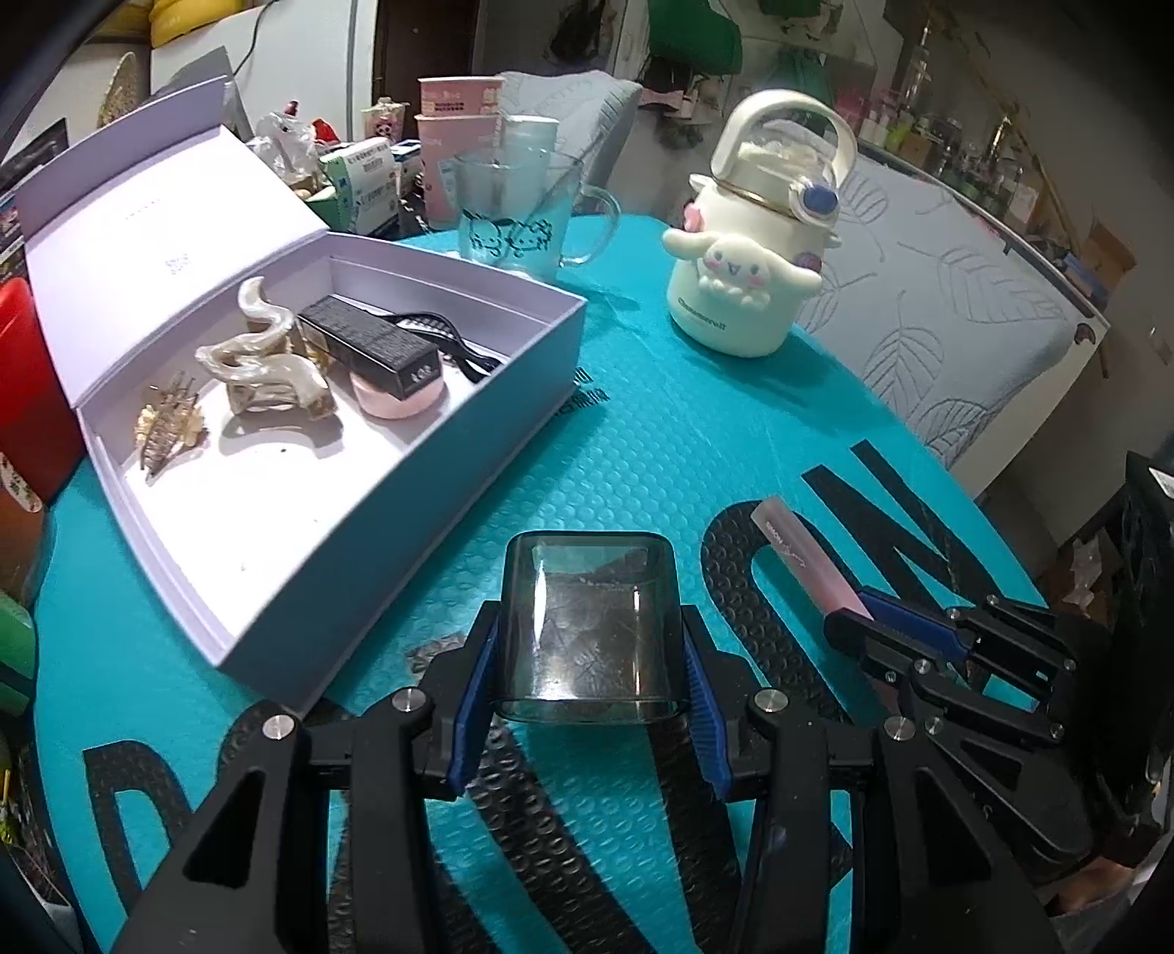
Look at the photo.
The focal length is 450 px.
Does the tube appear to the left or to the right of the smoky translucent rounded-rectangular case at pixel (587, 624) in the frame?
[a] right
[b] left
a
To get to the bottle, what vertical direction in the photo does the tube need to move in?
[a] down
[b] up
b
quick one: in the image, would the bottle go down or up to get to the open box at pixel (410, 470)?
[a] up
[b] down
b
Moving the open box at pixel (410, 470) toward the tube: is that a move to the left or to the right in this view?
[a] left
[b] right
b
which way should the carton at pixel (376, 340) move sideways to be horizontally centered in the image? choose one please.
[a] left
[b] right
b
To get to the bottle, must the open box at pixel (410, 470) move right or left in the picture?
[a] left
[b] right
b
To end up at the bottle, does the open box at pixel (410, 470) have to move farther from the camera or closer to it?
[a] closer
[b] farther
b
